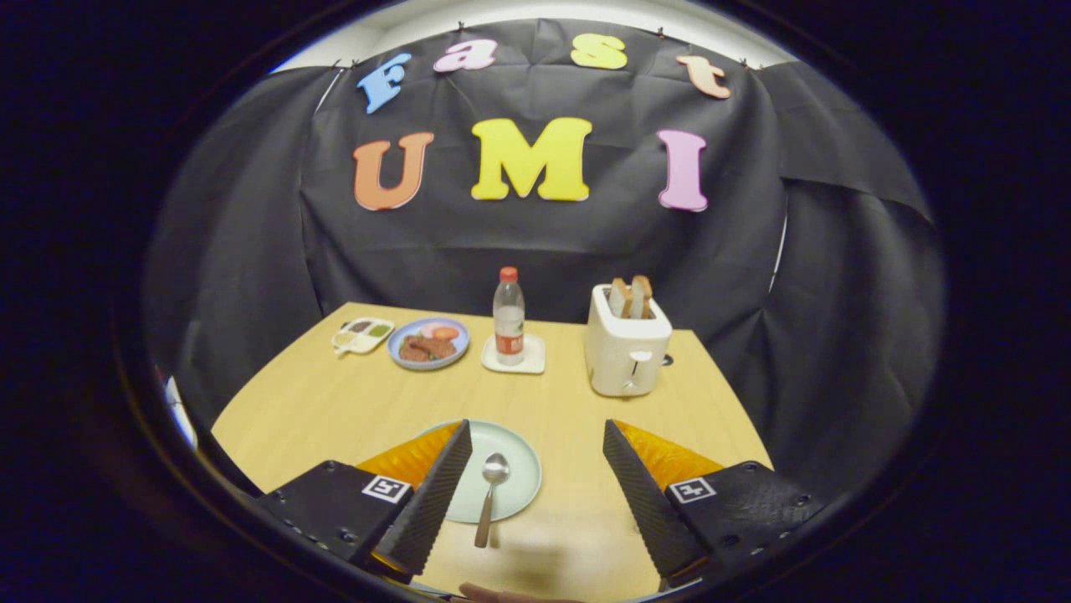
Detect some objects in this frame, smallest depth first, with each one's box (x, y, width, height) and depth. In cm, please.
light green plate: [446, 420, 95, 103]; 27.5 cm
metal spoon: [474, 452, 36, 96]; 31.4 cm
white toaster: [585, 284, 87, 113]; 43.1 cm
bread slice: [608, 277, 25, 41]; 49.3 cm
bread slice: [629, 276, 24, 43]; 49.3 cm
plastic bottle: [493, 266, 32, 100]; 50.0 cm
brown meat: [412, 338, 45, 20]; 56.8 cm
colorful foam letter: [471, 117, 121, 84]; 65.7 cm
colorful foam letter: [657, 130, 51, 82]; 66.2 cm
colorful foam letter: [353, 132, 80, 79]; 70.9 cm

